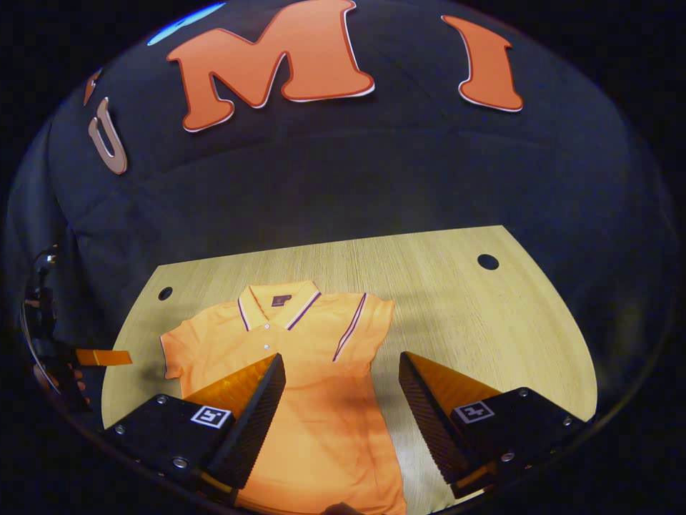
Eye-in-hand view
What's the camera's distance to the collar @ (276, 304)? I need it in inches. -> 16.7 inches
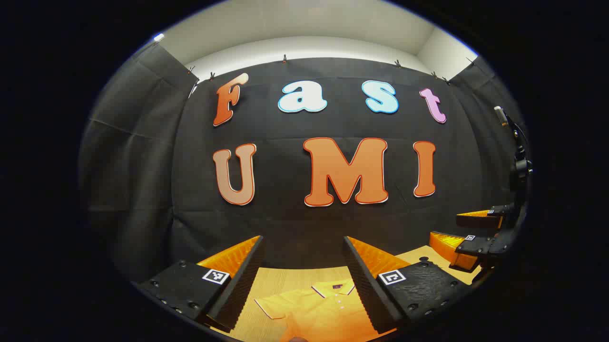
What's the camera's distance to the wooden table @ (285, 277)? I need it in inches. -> 22.3 inches
